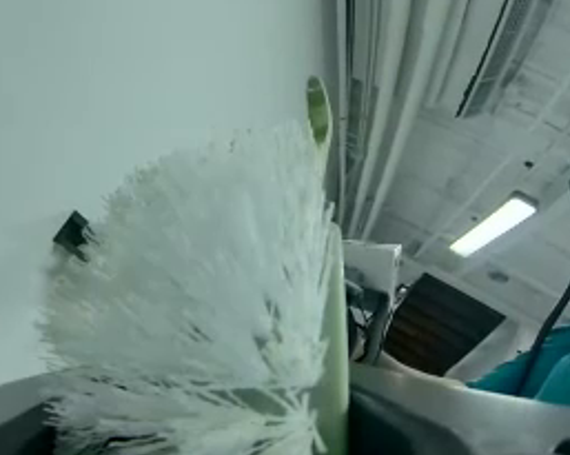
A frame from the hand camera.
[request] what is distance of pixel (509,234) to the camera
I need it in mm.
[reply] Depth: 2705 mm.
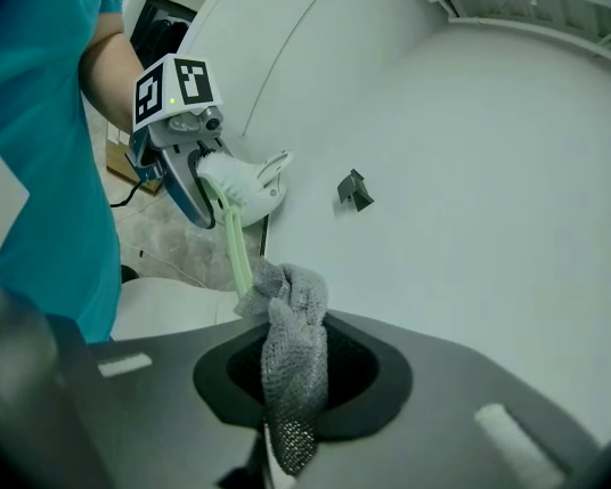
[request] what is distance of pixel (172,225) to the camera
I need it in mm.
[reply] Depth: 1127 mm.
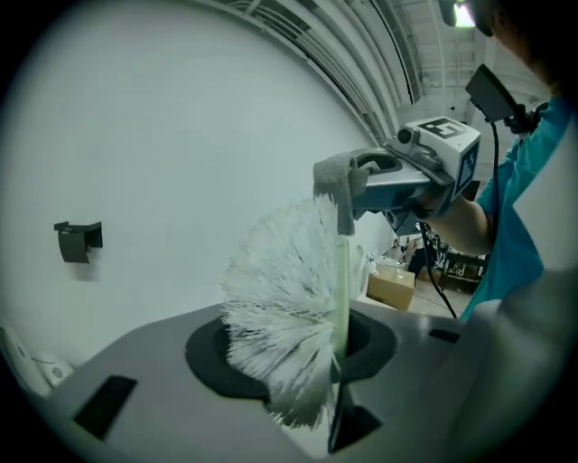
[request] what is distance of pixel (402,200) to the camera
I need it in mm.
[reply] Depth: 111 mm.
